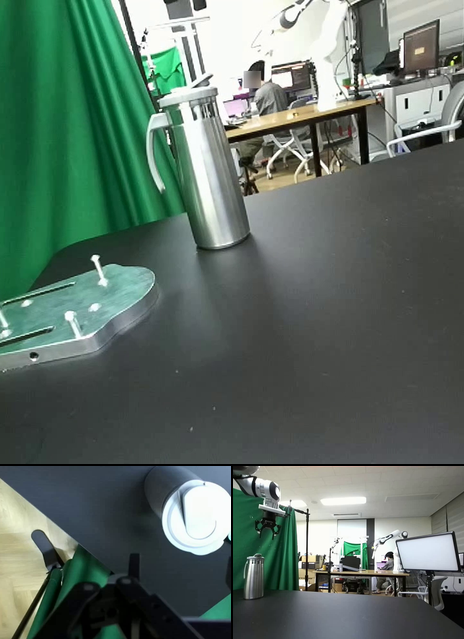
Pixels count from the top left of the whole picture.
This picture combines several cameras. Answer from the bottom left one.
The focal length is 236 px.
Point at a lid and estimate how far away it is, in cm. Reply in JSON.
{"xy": [175, 527], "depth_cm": 27.9}
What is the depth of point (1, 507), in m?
1.231
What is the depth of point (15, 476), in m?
0.473
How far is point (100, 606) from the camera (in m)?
0.105
